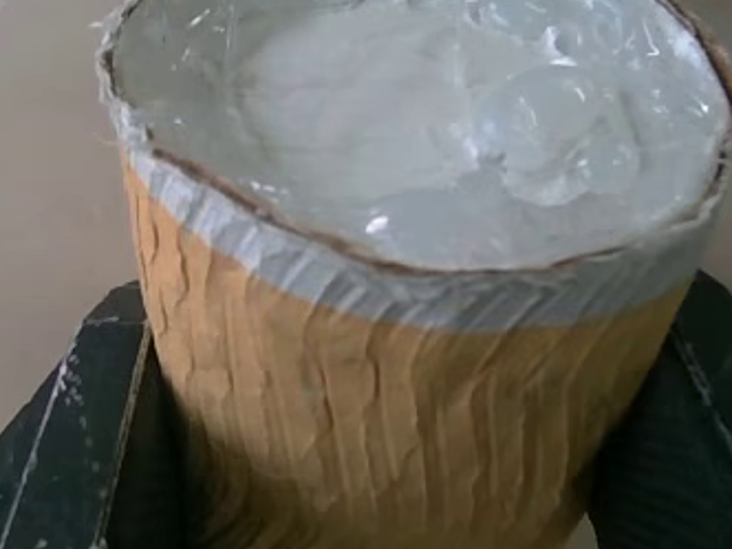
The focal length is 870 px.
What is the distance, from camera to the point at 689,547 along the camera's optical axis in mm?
67

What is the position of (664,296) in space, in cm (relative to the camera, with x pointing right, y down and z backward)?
(2.2, 0.2, -6.7)

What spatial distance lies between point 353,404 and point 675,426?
0.087 ft

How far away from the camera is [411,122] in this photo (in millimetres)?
73

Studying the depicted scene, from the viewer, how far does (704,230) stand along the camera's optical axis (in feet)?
0.22

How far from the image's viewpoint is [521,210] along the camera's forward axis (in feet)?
0.21

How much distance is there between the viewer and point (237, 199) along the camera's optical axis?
0.196ft

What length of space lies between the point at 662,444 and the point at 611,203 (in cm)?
2.0

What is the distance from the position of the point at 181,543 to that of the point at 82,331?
0.068ft

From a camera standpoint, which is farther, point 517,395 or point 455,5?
point 455,5

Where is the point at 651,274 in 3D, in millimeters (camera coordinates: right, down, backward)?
(20, 0, -64)

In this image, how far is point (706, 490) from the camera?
0.216 ft

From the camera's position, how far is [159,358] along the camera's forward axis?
72 mm

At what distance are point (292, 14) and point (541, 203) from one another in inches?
1.27

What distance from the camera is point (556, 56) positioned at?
0.262ft

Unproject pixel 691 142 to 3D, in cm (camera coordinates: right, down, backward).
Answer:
(2.6, -1.1, -7.0)

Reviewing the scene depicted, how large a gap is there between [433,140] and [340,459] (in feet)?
0.09

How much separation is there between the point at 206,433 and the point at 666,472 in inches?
1.42

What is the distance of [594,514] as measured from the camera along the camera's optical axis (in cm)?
8.4
